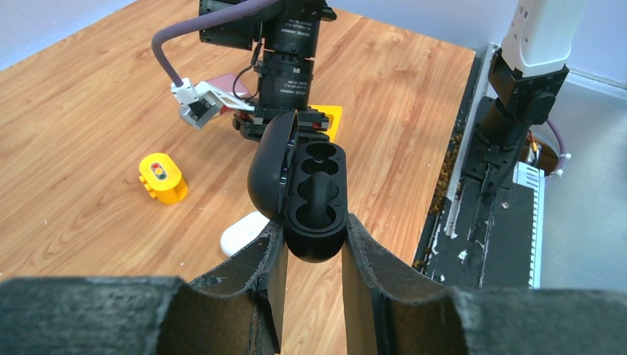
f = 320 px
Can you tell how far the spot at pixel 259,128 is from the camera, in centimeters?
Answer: In camera coordinates, the spot at pixel 259,128 has a depth of 33.4 centimeters.
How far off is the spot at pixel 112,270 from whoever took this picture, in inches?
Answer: The z-distance from the camera to the spot at pixel 112,270 is 13.6 inches.
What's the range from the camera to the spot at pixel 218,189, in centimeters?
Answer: From where the picture was taken, the spot at pixel 218,189 is about 41.8 centimeters away.
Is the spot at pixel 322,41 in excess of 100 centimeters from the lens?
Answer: no
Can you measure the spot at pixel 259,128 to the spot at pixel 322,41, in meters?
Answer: Measured point to point, the spot at pixel 259,128 and the spot at pixel 322,41 are 0.394 meters apart.
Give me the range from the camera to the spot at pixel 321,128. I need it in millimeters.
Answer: The distance between the lens and the spot at pixel 321,128 is 364 millimeters.
